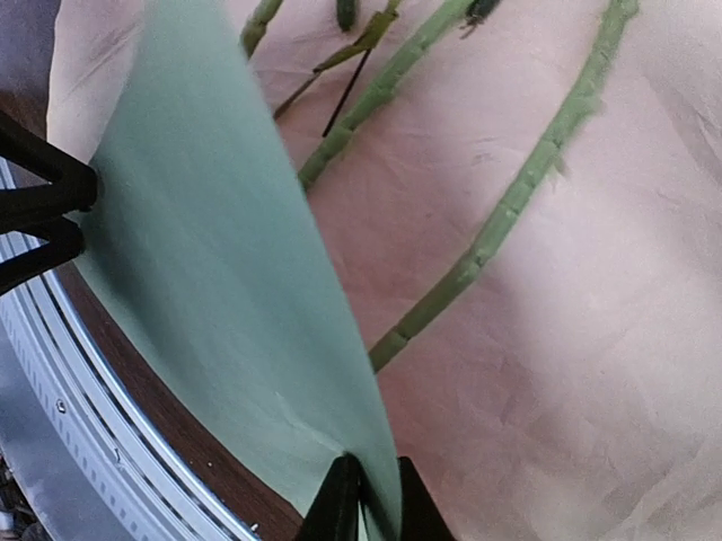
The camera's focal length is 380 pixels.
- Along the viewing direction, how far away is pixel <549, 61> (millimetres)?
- 69 millimetres
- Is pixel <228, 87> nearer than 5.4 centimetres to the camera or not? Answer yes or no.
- No
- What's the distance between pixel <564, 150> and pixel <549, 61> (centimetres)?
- 2.1 centimetres
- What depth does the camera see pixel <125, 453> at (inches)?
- 6.3 inches
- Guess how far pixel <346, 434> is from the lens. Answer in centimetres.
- 9.6 centimetres
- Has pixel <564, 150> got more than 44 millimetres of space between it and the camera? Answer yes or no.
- Yes
